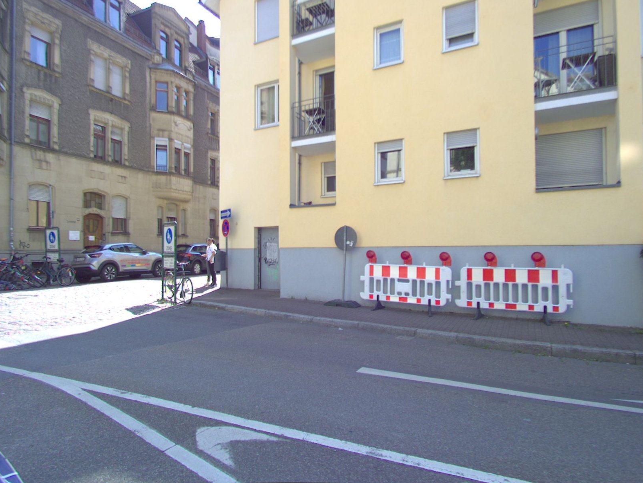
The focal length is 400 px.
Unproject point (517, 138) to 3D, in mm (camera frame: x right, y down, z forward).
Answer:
(4010, -2053, 8500)

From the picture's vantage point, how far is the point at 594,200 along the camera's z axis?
25.8ft

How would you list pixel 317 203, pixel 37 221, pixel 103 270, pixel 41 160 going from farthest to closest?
pixel 37 221, pixel 41 160, pixel 103 270, pixel 317 203

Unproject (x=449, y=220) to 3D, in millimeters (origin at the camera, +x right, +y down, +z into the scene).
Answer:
(2793, -446, 9035)

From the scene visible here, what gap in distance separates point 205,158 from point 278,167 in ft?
51.2

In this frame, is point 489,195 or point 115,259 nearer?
point 489,195

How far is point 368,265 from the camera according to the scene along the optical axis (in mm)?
9762

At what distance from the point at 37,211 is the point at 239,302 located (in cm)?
1225

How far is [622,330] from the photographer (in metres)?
7.12

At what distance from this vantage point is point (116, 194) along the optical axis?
19.8 m

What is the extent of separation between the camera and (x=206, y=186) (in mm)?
26332

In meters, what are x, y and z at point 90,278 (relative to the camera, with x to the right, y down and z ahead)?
(-9.61, 1.49, 16.10)

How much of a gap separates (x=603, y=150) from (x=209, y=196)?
876 inches

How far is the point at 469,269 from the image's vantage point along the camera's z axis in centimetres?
838

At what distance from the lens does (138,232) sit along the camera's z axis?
21.2m

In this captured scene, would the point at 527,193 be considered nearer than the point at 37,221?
Yes

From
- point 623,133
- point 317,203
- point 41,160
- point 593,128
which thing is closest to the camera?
point 623,133

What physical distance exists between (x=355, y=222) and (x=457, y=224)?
2369 mm

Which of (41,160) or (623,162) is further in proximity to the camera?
(41,160)

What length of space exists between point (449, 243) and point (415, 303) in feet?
4.86

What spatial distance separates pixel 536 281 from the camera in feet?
26.4

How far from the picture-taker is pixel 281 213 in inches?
491

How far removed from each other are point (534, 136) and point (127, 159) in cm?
1910
